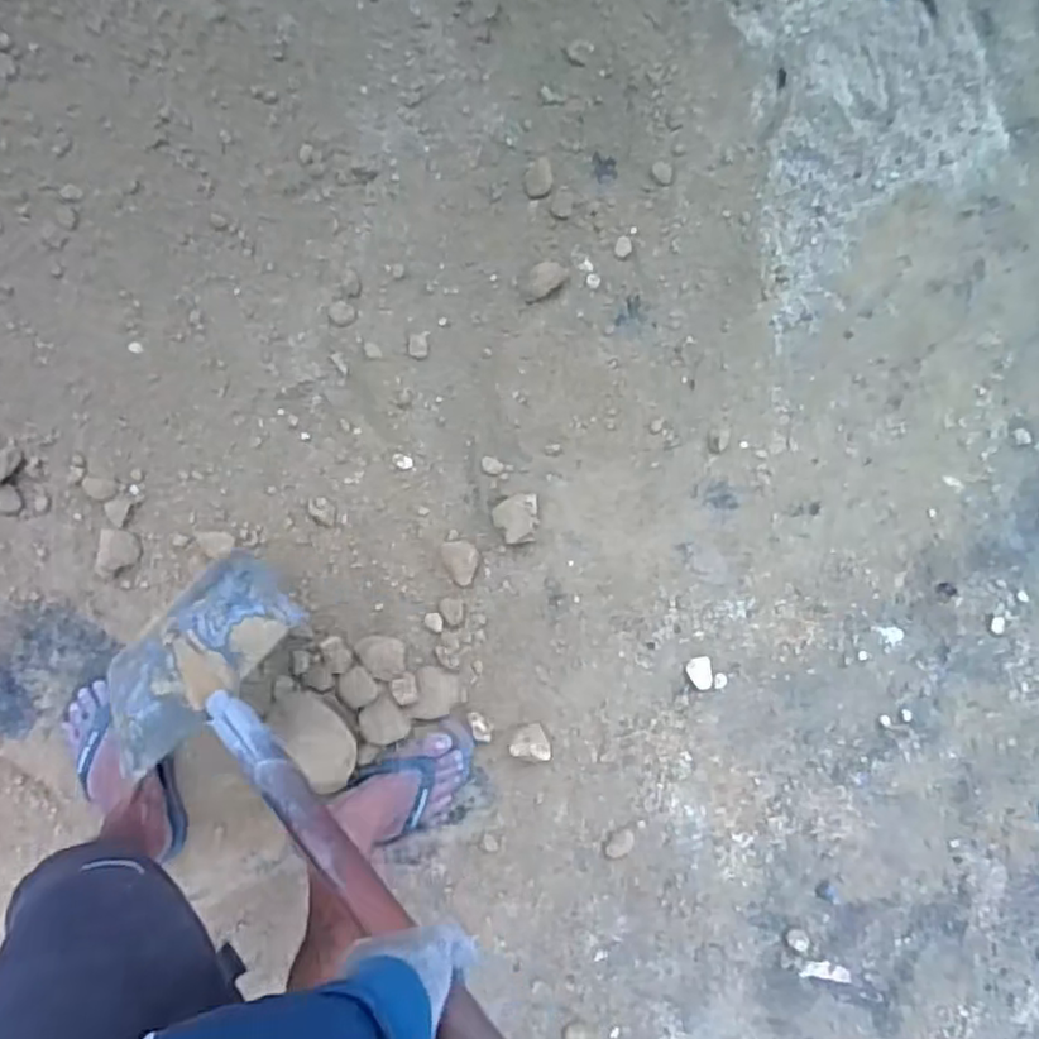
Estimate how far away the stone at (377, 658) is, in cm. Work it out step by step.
Opposite edges: (354, 651), (406, 651)
Physical size ~ 6.9 cm
Size in the image = 406 - 354 = 52 px
Focal length ~ 840 px
Distance = focal length * physical size / size in the image = 840 * 6.9 / 52 = 111.5 cm
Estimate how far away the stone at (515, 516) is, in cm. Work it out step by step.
Opposite edges: (515, 494), (515, 546)
Physical size ~ 7.2 cm
Size in the image = 546 - 494 = 52 px
Distance = focal length * physical size / size in the image = 840 * 7.2 / 52 = 116.3 cm
